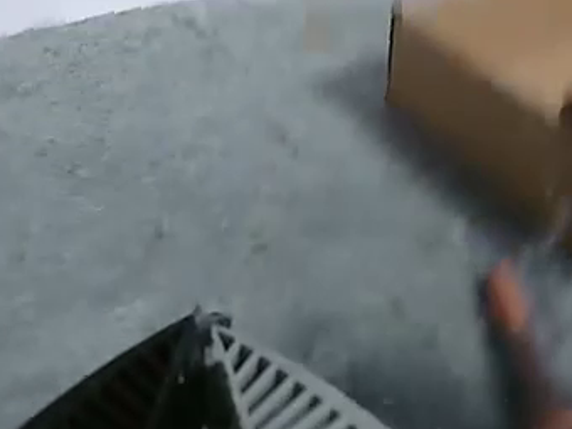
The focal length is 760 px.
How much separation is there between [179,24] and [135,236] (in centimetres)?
18.0

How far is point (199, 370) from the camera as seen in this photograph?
0.12 m

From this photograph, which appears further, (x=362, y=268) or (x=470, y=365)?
(x=362, y=268)

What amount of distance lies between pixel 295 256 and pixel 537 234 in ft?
0.29

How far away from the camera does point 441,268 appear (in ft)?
0.90

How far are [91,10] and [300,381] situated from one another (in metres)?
0.38

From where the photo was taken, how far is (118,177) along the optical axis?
0.33 m

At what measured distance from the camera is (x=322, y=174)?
321mm

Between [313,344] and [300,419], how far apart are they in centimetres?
14.4

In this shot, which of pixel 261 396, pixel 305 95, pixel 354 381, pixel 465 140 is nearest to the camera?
pixel 261 396

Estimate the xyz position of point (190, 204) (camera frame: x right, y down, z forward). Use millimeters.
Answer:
(-39, -4, 310)

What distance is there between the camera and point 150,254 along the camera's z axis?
0.29 meters

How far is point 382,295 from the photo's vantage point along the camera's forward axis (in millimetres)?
266

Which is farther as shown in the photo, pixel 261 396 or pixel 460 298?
pixel 460 298

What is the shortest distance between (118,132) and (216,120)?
46 millimetres

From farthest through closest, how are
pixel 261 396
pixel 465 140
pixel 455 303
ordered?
pixel 465 140 > pixel 455 303 > pixel 261 396

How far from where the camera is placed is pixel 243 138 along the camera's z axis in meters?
0.34

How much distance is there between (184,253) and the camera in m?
0.29

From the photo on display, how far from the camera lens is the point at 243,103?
14.44 inches

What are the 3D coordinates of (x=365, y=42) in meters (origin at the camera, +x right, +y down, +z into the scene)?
(0.042, -0.091, 0.406)

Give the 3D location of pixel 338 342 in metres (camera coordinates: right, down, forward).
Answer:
(0.017, 0.042, 0.251)

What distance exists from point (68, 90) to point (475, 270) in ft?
0.74

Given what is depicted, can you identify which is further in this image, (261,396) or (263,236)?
(263,236)
